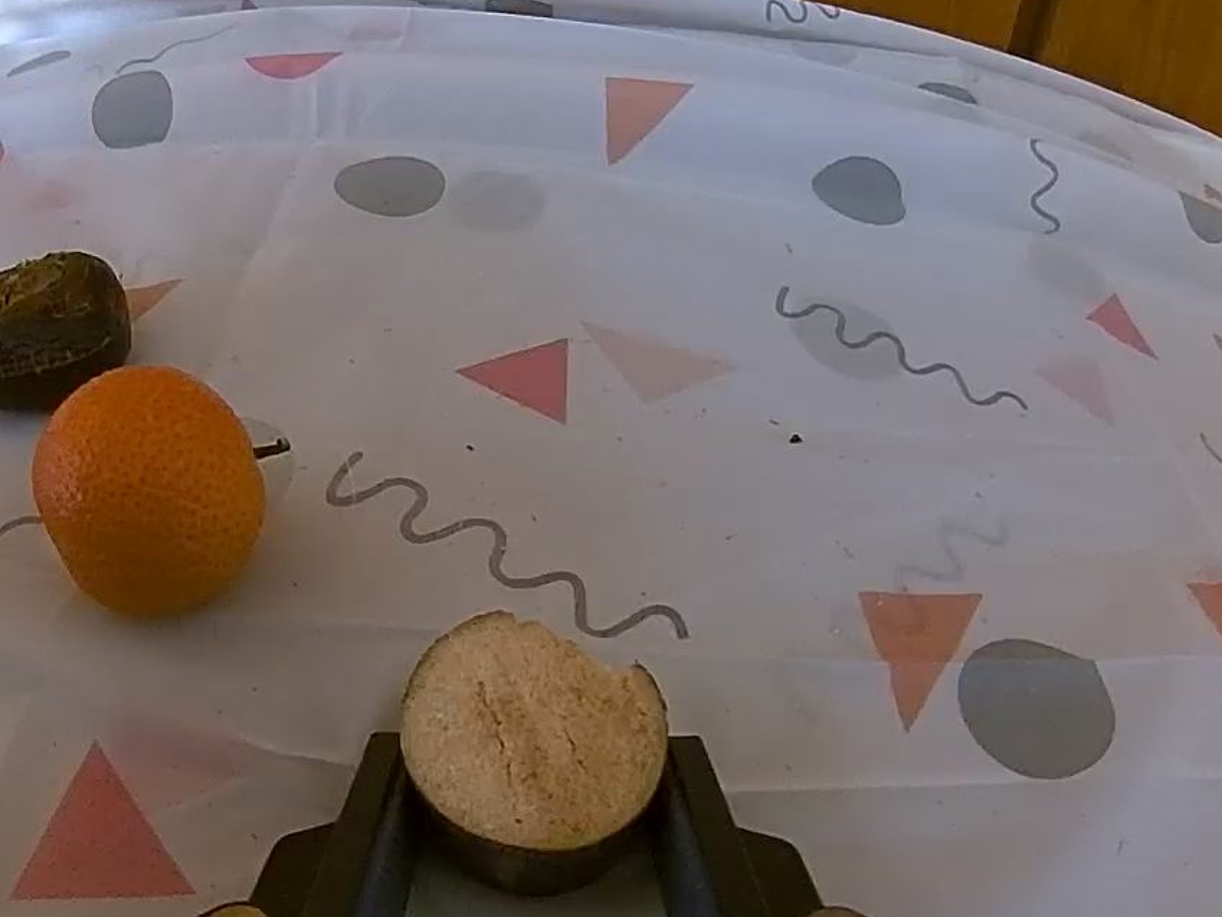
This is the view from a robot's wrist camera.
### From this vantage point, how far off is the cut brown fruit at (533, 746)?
10.5cm

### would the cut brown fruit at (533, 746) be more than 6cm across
no

